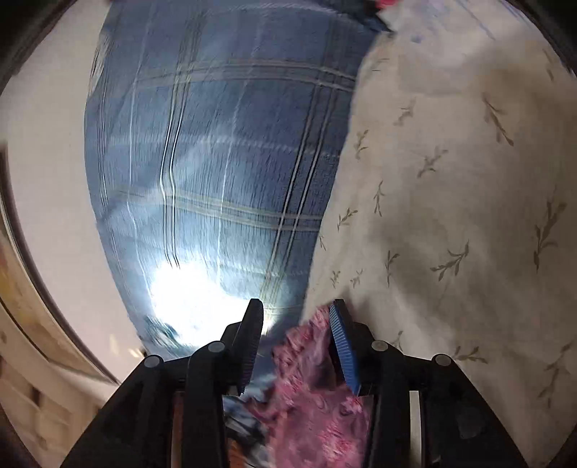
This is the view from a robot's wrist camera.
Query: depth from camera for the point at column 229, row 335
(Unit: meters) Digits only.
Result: 0.09
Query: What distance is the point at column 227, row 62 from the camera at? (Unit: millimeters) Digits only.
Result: 140
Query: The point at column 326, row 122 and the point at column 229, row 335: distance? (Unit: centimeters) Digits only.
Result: 17
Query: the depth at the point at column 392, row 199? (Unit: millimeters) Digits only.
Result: 121
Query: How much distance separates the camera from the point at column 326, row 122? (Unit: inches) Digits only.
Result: 7
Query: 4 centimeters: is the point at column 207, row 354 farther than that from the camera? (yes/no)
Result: yes
